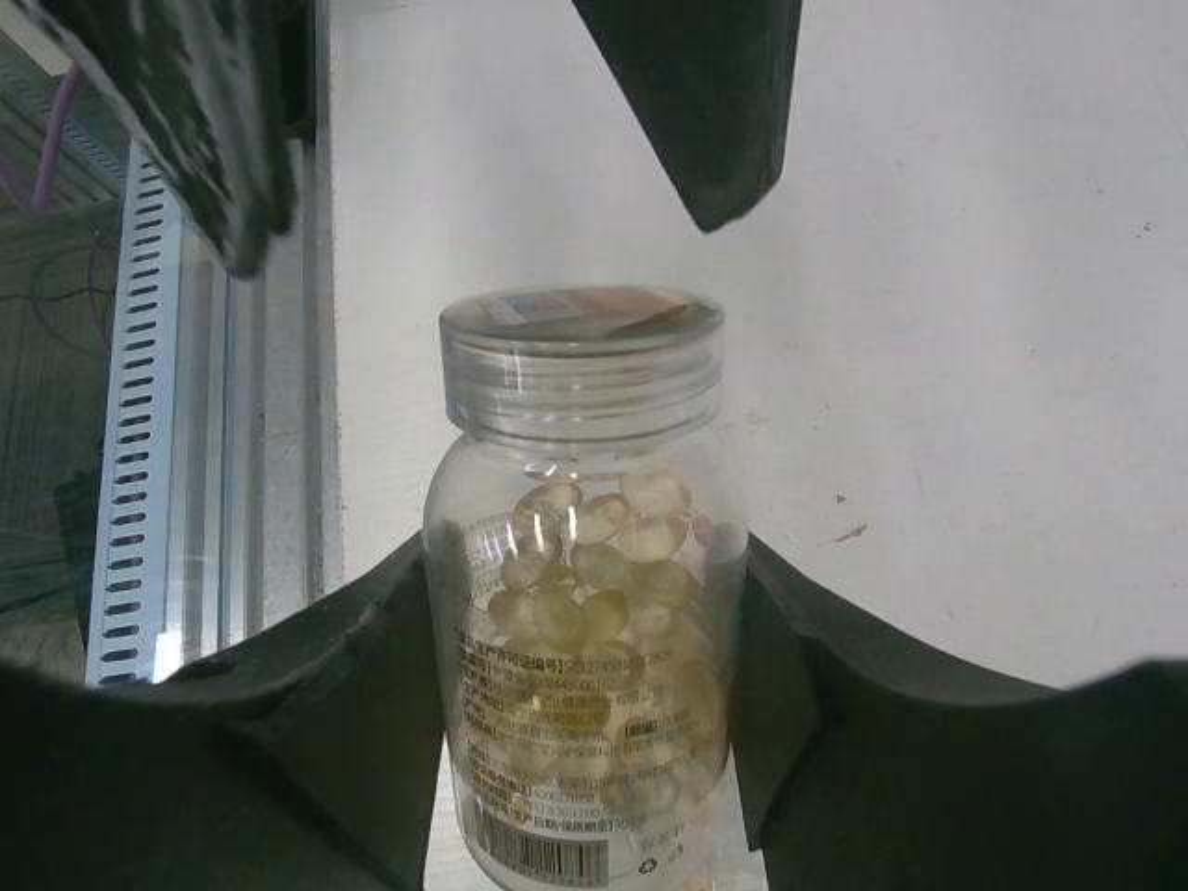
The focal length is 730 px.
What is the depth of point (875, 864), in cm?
7.0
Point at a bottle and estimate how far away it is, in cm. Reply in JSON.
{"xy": [583, 533], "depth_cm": 9.1}
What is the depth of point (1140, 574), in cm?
30.2
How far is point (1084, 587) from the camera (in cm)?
30.3
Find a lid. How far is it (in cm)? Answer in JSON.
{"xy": [567, 370], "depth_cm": 8.5}
